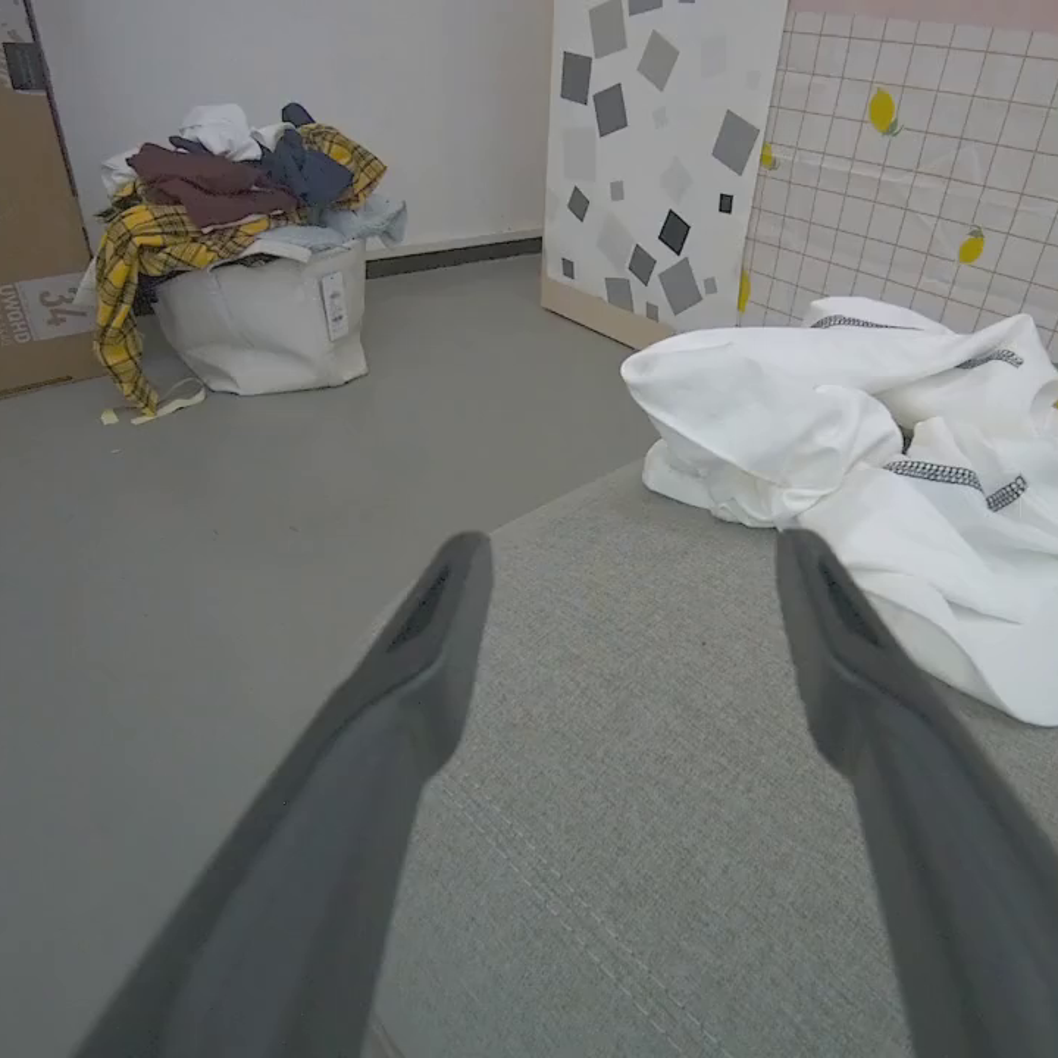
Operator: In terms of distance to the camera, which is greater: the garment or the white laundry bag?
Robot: white laundry bag
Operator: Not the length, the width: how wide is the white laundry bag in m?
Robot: 0.332
